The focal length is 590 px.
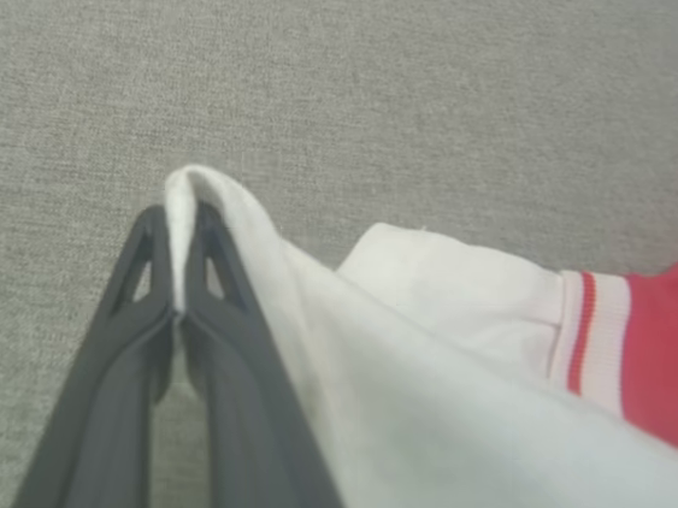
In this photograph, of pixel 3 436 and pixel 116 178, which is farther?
pixel 116 178

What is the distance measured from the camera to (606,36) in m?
0.287

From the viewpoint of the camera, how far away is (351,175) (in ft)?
0.625

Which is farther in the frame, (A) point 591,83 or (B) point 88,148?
(A) point 591,83

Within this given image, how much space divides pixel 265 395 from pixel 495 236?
13.5 cm

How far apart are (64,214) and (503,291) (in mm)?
120

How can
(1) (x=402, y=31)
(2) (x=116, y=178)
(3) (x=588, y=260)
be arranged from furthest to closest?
(1) (x=402, y=31)
(3) (x=588, y=260)
(2) (x=116, y=178)

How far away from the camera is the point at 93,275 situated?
144 millimetres

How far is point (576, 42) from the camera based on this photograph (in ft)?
0.904

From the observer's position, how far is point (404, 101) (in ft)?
0.716

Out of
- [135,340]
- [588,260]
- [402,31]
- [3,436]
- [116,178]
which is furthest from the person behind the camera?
[402,31]

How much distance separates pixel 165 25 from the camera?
21.0 centimetres

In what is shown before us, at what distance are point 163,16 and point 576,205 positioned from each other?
0.529ft

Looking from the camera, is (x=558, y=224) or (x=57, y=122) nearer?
(x=57, y=122)

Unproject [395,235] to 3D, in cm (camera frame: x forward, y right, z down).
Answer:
(17.5, 1.5, -0.6)

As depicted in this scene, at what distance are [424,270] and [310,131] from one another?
61 mm

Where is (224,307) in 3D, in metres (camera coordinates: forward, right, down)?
(0.080, -0.015, 0.007)

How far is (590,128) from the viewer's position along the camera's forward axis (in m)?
0.238

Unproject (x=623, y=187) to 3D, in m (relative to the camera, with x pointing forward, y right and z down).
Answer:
(0.222, 0.095, -0.024)

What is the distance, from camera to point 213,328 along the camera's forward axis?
0.251ft

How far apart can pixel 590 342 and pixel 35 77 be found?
18.1 centimetres

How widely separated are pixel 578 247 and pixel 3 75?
0.631 ft

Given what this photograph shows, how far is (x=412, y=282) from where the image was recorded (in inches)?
6.53
